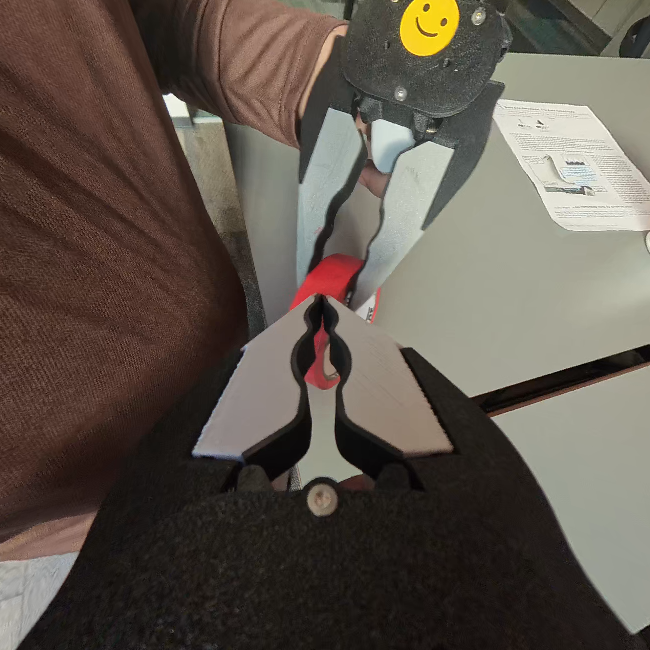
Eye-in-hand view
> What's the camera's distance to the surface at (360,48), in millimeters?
133 mm
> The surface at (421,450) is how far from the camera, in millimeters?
65 mm
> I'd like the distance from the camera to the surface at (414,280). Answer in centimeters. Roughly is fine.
29 cm
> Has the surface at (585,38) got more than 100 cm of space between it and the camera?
yes
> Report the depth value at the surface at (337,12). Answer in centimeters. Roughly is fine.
258 cm
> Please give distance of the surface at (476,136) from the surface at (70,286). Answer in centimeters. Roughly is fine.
19 cm
